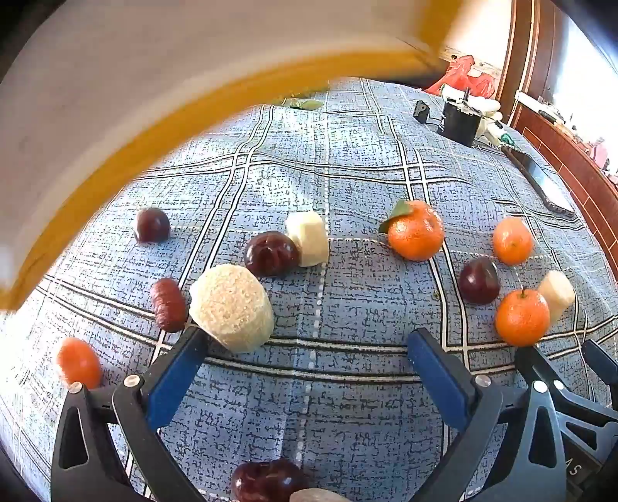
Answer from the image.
Find a reddish date and give the pixel.
168,305
Please estimate how far the blue plaid tablecloth at 347,173 lies from the surface at 292,376. Round it.
Approx. 16 cm.
